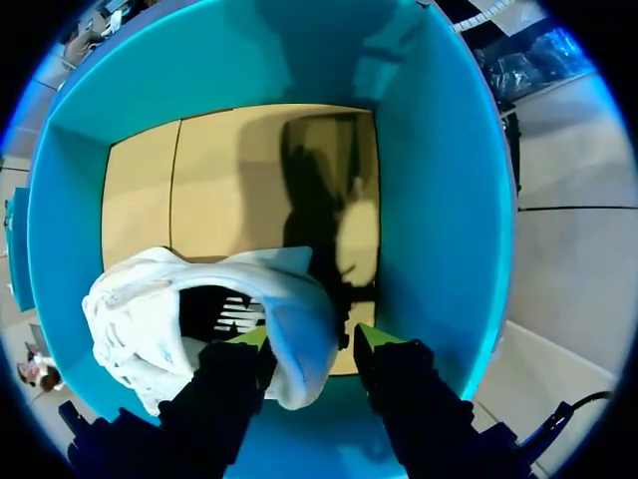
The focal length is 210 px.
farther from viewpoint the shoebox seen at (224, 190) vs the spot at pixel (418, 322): the shoebox seen at (224, 190)
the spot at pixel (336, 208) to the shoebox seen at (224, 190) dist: 11 cm
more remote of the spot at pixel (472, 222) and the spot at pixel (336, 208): the spot at pixel (336, 208)
